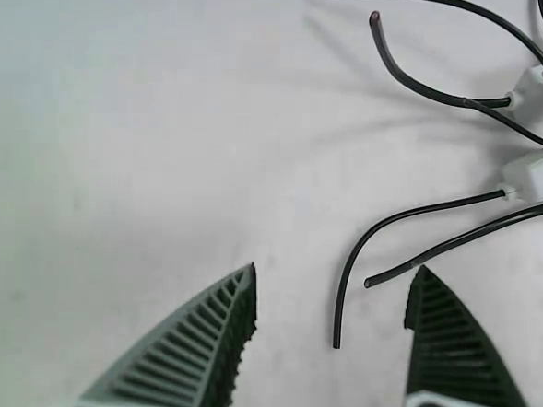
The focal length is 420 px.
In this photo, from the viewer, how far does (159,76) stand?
209 millimetres

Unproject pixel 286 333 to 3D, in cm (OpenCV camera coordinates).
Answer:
(0.6, 5.7, 18.4)

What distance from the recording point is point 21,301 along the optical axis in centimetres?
18.3

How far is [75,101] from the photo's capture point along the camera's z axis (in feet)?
0.67

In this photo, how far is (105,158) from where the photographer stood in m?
0.20

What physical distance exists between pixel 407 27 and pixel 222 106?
0.11m

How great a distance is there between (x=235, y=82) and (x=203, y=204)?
65 millimetres

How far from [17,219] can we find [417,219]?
184 millimetres

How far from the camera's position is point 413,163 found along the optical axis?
205mm

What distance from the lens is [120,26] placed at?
0.702ft

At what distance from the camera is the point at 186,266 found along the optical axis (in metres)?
0.19

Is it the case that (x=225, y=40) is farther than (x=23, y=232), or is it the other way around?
(x=225, y=40)

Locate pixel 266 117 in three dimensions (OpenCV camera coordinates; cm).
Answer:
(-0.2, -4.3, 20.7)

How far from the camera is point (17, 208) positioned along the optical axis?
0.631ft

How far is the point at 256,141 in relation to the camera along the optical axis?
204 mm

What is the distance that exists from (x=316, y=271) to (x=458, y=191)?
80 millimetres

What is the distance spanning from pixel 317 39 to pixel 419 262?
12.4 cm

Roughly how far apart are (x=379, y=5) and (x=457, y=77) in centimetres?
5.8

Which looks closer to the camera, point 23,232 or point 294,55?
point 23,232

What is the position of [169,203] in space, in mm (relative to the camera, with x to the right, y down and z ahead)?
(-48, 0, 195)
